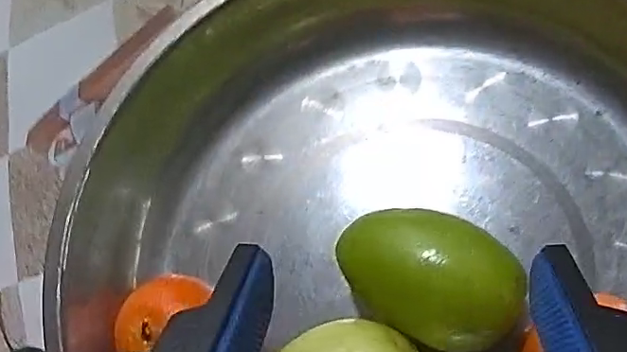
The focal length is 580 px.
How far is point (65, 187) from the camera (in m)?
0.174
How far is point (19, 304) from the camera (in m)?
0.191
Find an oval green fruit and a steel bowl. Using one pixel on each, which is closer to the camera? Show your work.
Oval green fruit: pixel (434, 276), depth ≈ 14.6 cm
Steel bowl: pixel (507, 84), depth ≈ 20.4 cm
Compare the depths: 14.6 < 20.4
Closer: oval green fruit
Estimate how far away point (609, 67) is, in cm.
19.1
